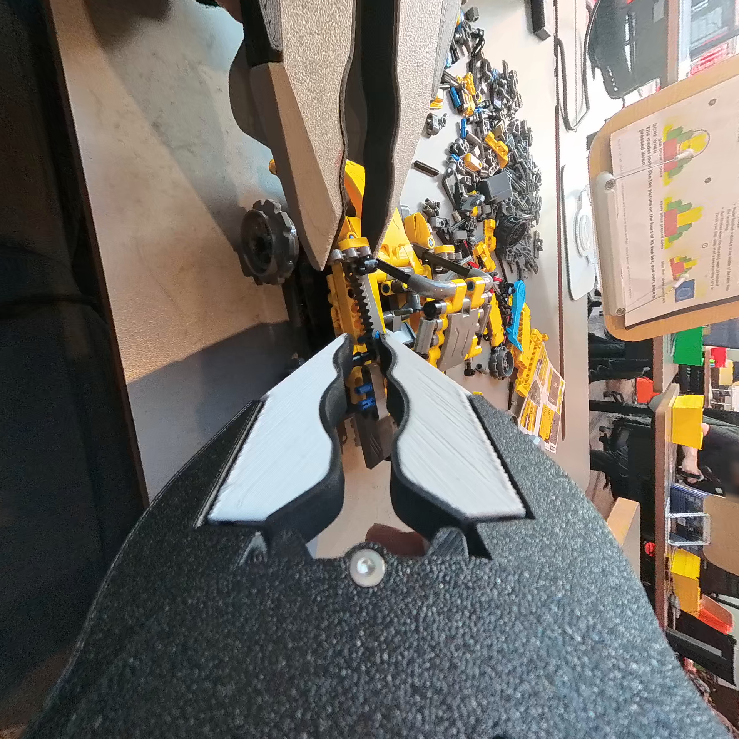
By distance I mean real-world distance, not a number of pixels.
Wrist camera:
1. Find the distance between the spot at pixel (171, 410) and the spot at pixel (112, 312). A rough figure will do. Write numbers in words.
two inches
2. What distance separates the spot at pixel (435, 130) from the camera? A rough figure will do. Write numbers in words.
eleven inches
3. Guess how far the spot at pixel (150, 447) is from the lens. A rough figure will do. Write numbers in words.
six inches
